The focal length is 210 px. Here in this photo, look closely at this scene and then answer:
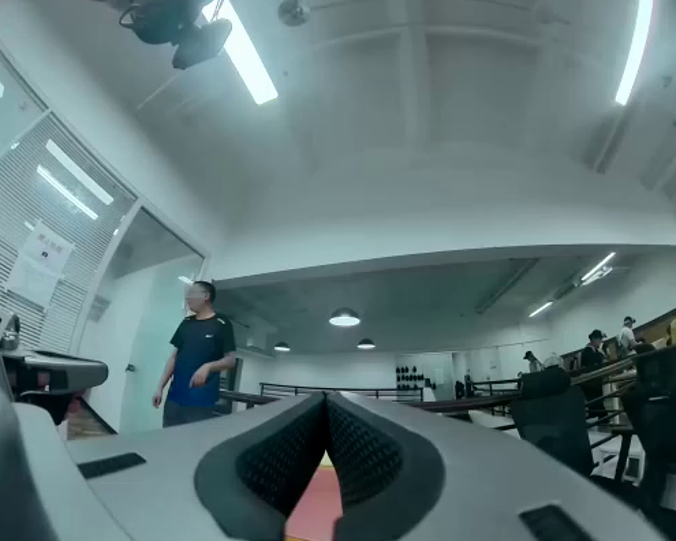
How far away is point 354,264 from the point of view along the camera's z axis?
1.843 m

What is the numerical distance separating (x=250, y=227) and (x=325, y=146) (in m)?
1.369

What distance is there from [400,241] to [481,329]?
5.192 m

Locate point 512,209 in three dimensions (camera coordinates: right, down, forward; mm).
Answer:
(1684, -618, 1654)

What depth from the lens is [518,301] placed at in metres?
4.367

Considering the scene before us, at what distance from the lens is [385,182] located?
221.0 centimetres

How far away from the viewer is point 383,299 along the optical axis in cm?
469.0

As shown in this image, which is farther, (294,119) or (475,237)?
(294,119)

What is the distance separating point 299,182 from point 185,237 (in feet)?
5.109

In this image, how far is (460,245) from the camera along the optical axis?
1.617 m

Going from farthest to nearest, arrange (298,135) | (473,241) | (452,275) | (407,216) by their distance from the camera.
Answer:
(452,275) > (298,135) > (407,216) > (473,241)

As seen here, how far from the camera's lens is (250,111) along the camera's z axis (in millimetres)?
1924

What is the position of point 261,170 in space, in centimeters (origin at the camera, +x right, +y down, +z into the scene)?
(-100.3, -136.0, 254.3)

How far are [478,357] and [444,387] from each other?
4.362ft

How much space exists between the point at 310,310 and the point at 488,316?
5044 millimetres

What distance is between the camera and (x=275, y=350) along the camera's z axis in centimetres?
648.6

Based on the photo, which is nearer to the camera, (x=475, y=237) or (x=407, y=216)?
(x=475, y=237)

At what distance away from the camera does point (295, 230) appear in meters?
2.189

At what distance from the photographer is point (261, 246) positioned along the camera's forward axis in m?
2.210

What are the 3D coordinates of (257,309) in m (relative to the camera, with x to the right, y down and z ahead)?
(-2.140, 1.017, 5.170)

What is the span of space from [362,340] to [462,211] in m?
4.855

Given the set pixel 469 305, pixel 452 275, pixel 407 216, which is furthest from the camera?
pixel 469 305

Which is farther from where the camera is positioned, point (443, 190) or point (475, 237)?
point (443, 190)
